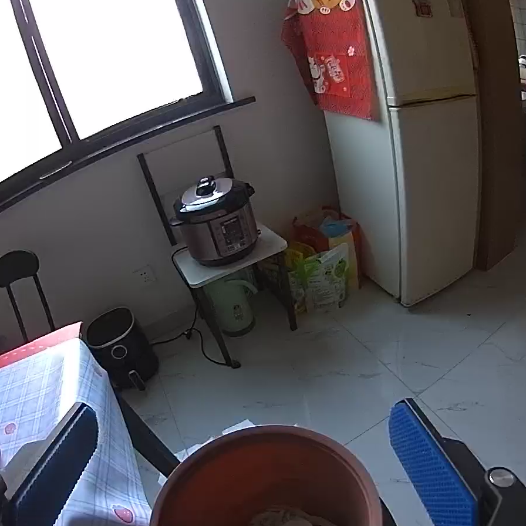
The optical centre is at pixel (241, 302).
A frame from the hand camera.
Compute the position of the pressure cooker relative to the camera in cm. Axis convention: x right, y down, z forward.
-8.4, -25.9, 116.3
